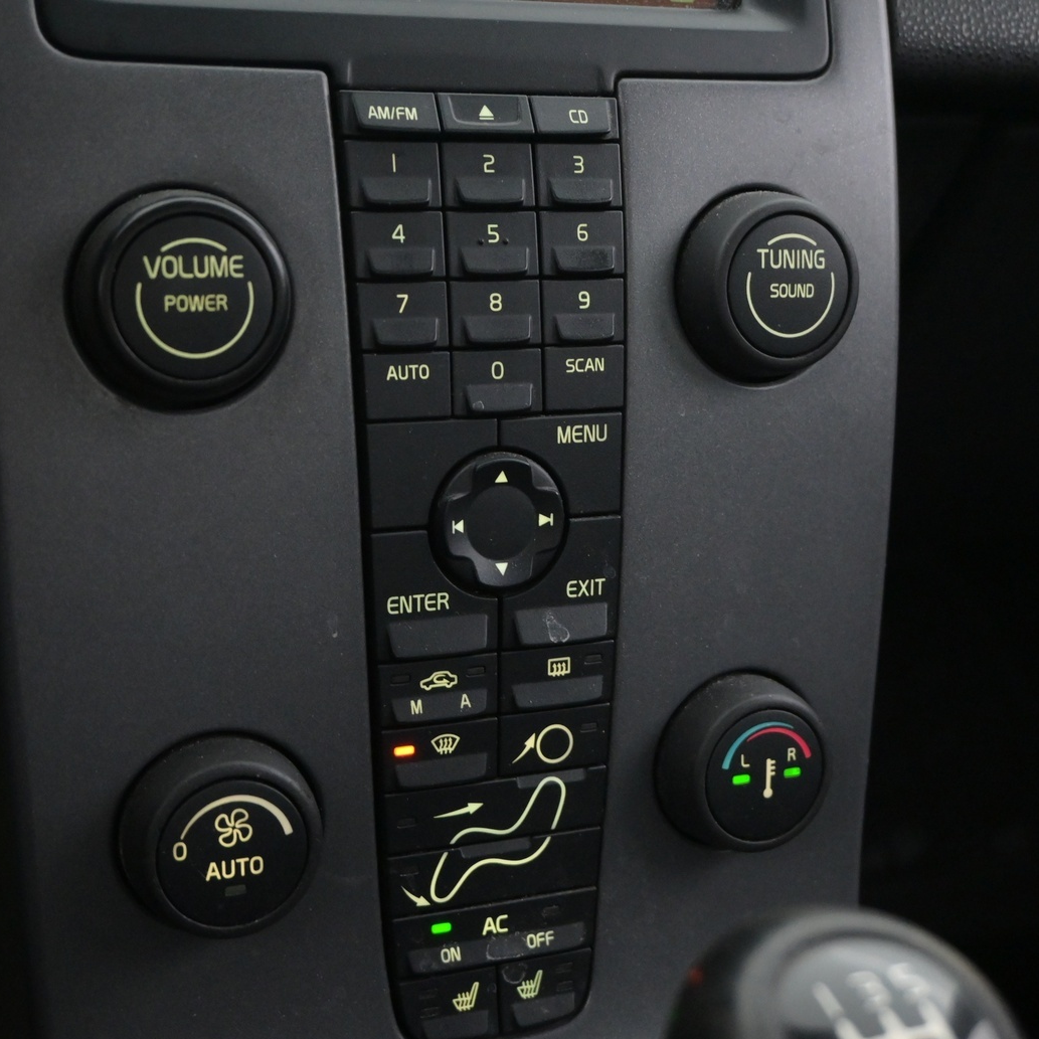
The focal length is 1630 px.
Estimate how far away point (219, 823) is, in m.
0.335
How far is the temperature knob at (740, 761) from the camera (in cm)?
38.8
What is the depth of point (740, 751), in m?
0.380
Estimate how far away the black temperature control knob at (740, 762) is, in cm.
38.8
